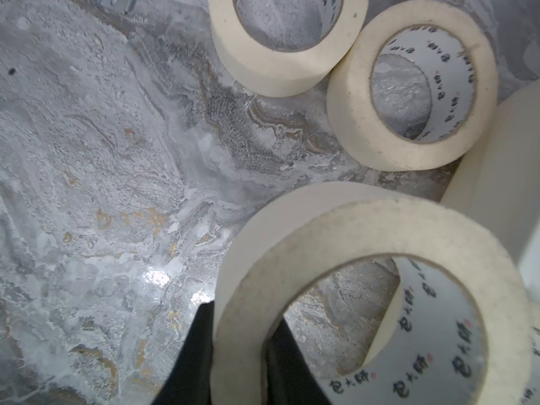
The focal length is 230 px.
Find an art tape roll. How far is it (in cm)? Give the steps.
Position in the image: (424, 31)
Endpoints: (353, 45), (479, 136)
Size in pixels = √((479 − 353)² + (136 − 45)²) = 155 px
Physical size ≈ 11.3 cm
Depth = focal length × physical size / size in pixels = 230 × 11.3 / 155 = 16.8 cm
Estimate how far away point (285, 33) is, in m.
0.20
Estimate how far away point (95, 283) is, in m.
0.20
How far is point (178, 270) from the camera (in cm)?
19.7
